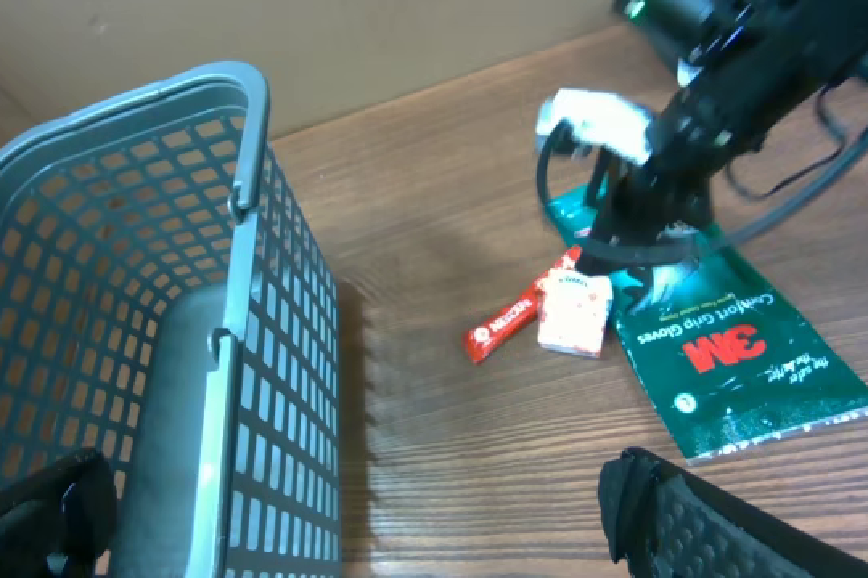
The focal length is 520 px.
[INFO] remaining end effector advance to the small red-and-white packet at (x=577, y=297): 0.356m.
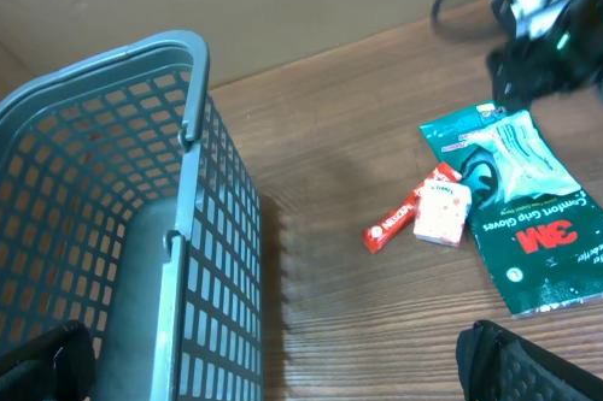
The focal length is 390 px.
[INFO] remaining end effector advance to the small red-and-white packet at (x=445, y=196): 0.365m.
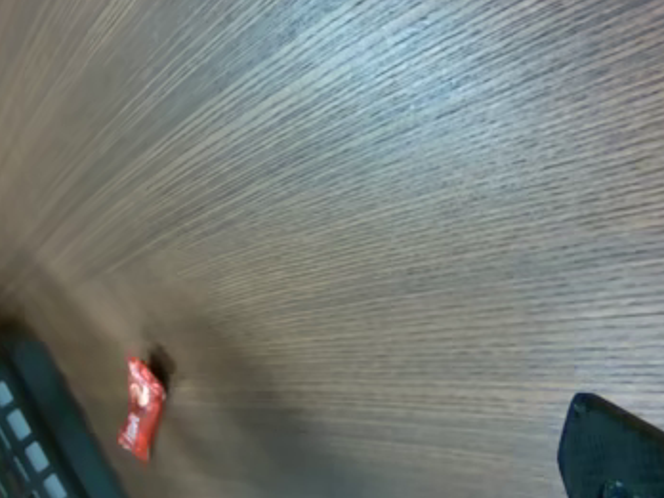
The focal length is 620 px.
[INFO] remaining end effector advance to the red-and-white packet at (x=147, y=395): 0.259m.
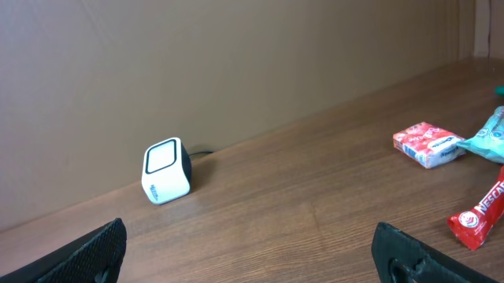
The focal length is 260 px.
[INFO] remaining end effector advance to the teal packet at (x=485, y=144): 0.197m.
